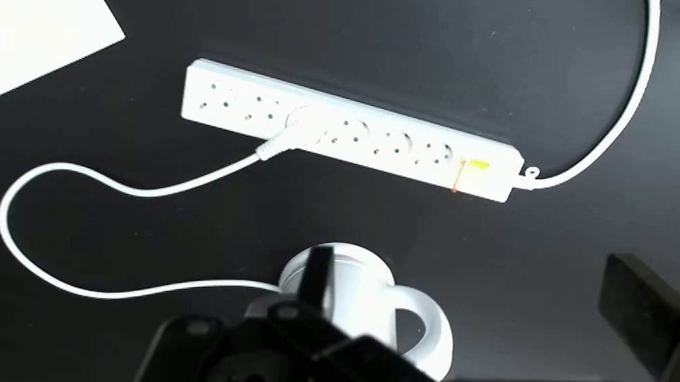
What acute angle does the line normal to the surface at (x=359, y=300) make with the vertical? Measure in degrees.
88 degrees

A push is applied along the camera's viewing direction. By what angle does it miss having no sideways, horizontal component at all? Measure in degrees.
25 degrees

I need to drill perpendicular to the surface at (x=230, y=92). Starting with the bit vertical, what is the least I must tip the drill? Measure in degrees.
1 degree

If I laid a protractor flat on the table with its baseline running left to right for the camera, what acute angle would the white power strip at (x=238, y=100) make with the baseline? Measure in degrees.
14 degrees

